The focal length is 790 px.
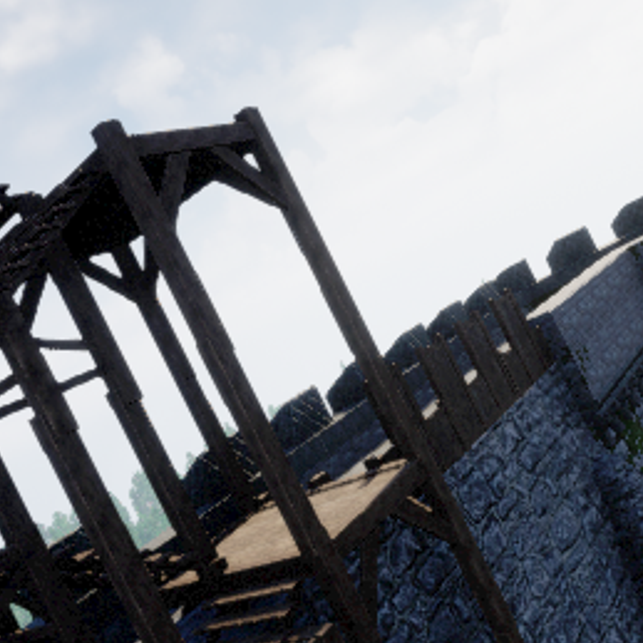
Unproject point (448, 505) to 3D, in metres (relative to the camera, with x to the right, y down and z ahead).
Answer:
(1.93, 2.88, 12.28)

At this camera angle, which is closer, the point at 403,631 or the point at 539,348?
the point at 403,631

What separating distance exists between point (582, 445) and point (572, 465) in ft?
3.25

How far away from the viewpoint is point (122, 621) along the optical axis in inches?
497

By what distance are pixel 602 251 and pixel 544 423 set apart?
1405 cm

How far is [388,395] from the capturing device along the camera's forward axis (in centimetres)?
1222

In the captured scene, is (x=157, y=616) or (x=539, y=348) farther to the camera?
(x=539, y=348)

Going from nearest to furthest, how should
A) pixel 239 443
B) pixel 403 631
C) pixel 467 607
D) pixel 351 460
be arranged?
pixel 403 631
pixel 467 607
pixel 239 443
pixel 351 460

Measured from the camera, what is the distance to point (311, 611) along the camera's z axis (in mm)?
11023

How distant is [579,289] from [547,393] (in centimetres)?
402

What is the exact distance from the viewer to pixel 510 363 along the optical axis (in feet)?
60.1

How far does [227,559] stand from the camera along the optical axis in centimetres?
1197

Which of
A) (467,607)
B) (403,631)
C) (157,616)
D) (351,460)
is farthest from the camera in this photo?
(351,460)

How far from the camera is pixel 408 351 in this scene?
2287 cm

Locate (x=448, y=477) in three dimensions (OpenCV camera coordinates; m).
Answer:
(2.32, 2.96, 14.81)

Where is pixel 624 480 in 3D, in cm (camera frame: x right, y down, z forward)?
(722, 388, 1937)

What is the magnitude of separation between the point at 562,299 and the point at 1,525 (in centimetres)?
1582

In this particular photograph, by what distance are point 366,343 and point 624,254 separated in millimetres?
16321

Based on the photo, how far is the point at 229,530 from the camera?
13868 millimetres

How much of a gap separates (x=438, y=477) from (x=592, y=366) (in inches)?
385

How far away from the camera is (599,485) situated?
762 inches

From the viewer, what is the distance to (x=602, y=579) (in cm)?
1780
